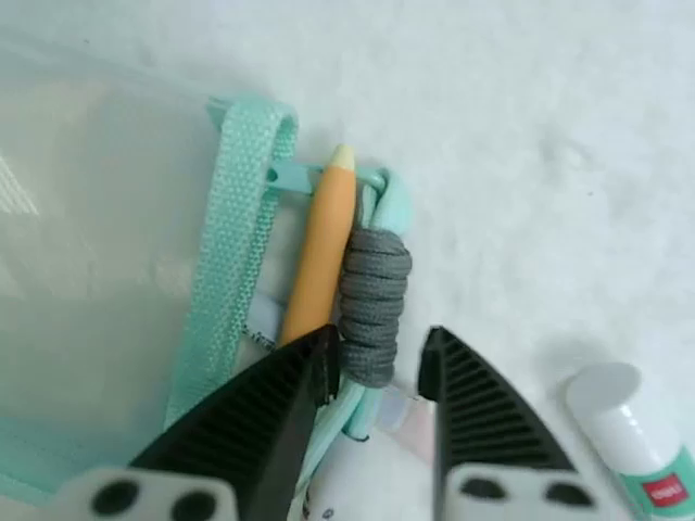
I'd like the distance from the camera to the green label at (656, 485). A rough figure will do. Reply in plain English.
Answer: Somewhere near 14 cm.
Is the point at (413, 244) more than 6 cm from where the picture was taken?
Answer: Yep
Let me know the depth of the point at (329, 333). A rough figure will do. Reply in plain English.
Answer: Maybe 13 cm.
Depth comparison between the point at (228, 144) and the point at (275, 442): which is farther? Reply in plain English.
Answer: The point at (228, 144).
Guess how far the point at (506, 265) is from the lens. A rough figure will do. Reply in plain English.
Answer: 14 cm.
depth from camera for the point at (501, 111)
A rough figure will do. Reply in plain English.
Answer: I'd estimate 13 cm.
